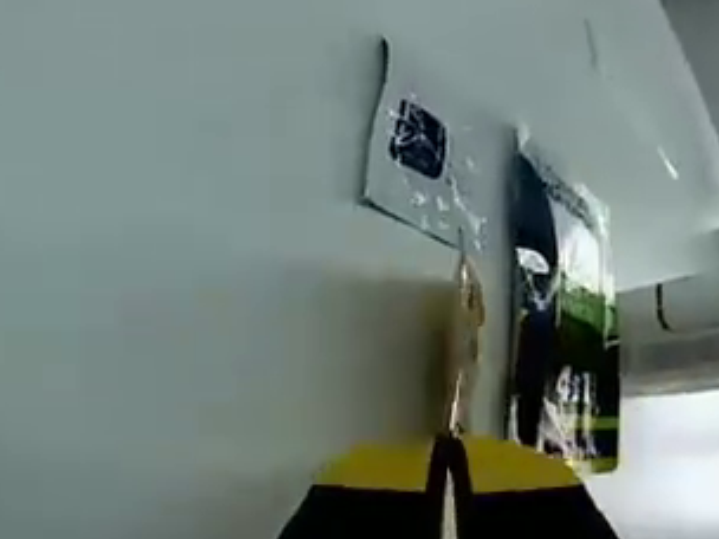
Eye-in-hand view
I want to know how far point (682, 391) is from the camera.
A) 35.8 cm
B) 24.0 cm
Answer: B)
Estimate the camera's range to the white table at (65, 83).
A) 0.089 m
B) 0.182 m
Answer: A)
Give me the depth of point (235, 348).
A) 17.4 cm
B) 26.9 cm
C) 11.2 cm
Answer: C)
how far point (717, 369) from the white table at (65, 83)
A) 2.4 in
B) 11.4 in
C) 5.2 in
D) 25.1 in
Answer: B)
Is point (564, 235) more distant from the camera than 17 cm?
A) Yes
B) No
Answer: A)
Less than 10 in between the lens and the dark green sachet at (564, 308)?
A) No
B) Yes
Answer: B)
